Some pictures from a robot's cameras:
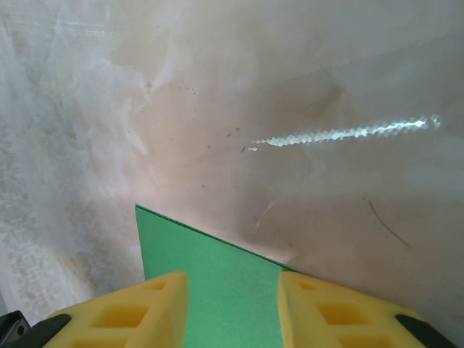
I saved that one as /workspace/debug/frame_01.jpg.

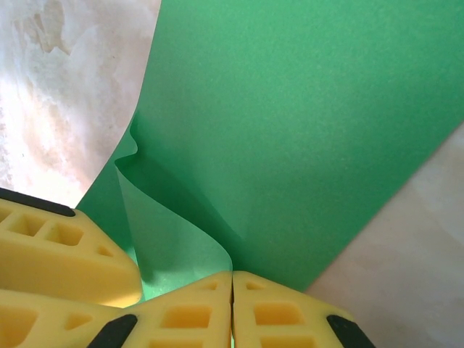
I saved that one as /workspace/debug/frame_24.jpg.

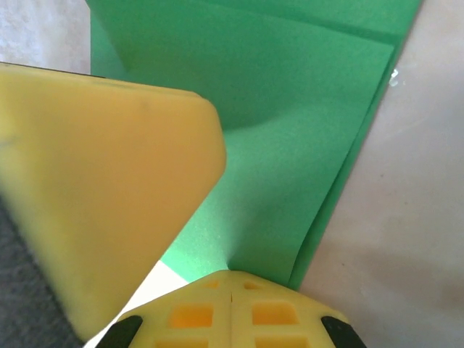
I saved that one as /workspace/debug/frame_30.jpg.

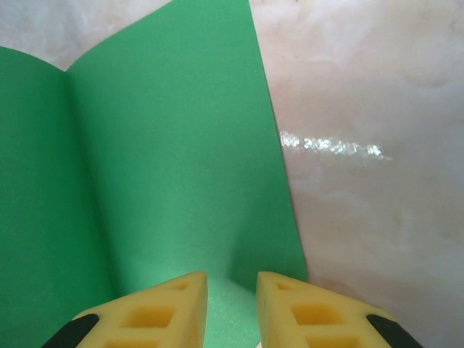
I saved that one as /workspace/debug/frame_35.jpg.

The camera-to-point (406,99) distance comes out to 65 millimeters.
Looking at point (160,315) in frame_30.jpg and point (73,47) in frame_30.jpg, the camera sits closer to point (160,315) in frame_30.jpg.
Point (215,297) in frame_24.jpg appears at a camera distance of 72 millimeters.
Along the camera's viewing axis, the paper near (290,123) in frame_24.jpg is 75 millimeters out.
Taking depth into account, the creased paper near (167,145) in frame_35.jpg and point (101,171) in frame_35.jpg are 44 millimeters apart.
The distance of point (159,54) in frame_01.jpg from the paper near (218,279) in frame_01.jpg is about 86 millimeters.
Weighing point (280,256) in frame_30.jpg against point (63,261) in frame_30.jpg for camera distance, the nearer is point (63,261) in frame_30.jpg.
